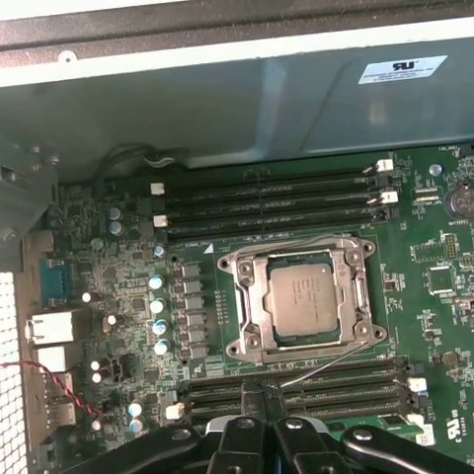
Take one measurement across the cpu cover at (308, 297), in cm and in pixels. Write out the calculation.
True size: about 8.3 cm
Opposite edges: (237, 306), (367, 291)
Size in pixels = sqrt((367 - 237)^2 + (306 - 291)^2) = 131 px
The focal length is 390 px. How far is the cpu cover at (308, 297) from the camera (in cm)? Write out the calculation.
Distance from the camera = focal length * true size / size in pixels = 390 * 8.3 / 131 = 24.7 cm
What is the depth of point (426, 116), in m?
0.209
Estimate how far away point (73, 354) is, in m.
0.236
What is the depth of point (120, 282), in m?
0.254
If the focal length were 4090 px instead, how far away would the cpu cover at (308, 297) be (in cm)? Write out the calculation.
Distance from the camera = focal length * true size / size in pixels = 4090 * 8.3 / 131 = 259.1 cm
